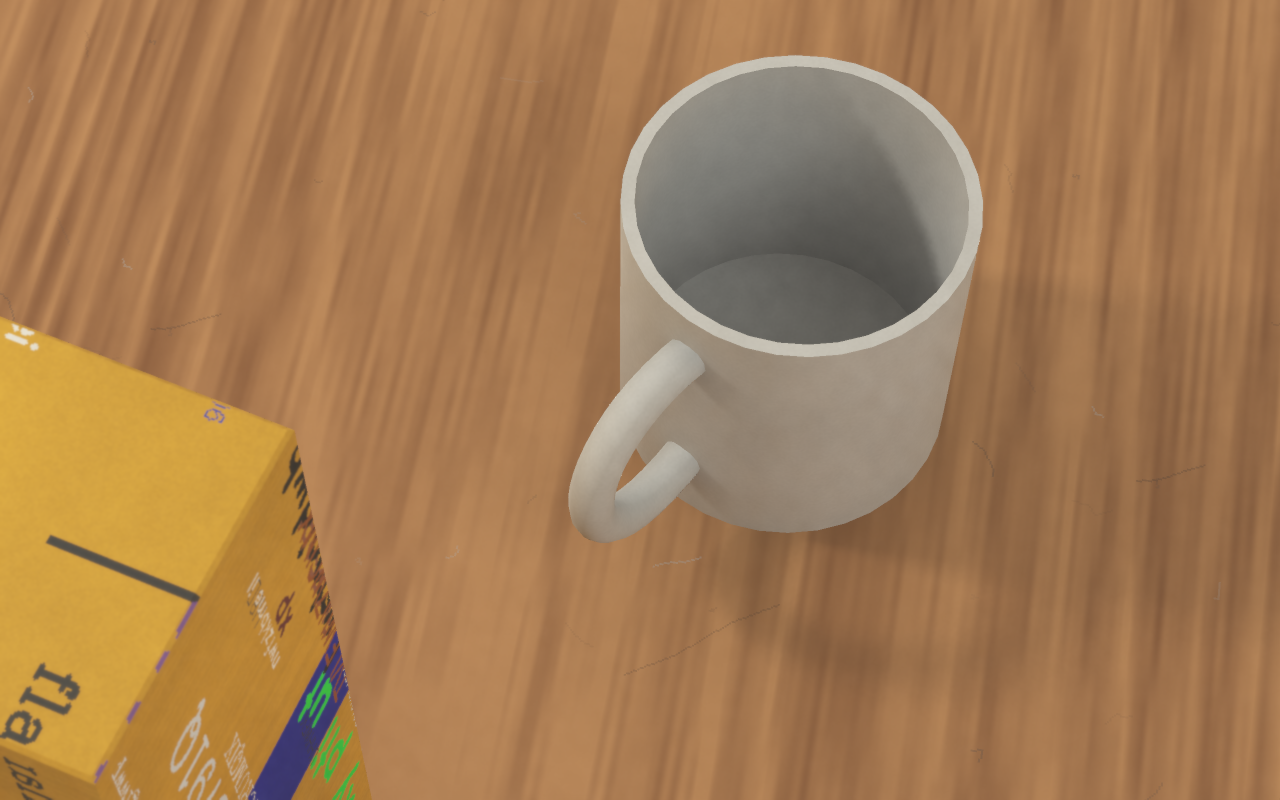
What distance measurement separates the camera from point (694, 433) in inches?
23.95

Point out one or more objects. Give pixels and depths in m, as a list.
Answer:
- mug (783, 255): 0.668 m

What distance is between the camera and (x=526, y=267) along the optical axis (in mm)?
671

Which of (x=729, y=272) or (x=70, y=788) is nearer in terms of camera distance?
(x=70, y=788)

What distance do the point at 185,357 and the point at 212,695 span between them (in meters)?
0.240

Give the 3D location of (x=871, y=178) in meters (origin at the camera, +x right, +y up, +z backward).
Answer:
(0.054, 0.051, -0.631)

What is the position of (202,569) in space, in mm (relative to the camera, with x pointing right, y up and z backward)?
(-65, -25, -406)

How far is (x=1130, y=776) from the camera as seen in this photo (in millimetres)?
605

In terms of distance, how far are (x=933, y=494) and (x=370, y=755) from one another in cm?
14.5

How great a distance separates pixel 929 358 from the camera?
590mm

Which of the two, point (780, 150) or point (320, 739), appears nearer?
point (320, 739)

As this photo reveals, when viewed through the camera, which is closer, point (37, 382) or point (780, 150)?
point (37, 382)

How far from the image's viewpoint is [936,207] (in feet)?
2.016

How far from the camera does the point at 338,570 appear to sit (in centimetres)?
62.9

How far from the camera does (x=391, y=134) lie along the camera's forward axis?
69.0 centimetres

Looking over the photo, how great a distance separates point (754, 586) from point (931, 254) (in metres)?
0.087

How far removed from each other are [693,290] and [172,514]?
0.269m

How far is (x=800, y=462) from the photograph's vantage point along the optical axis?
605 mm
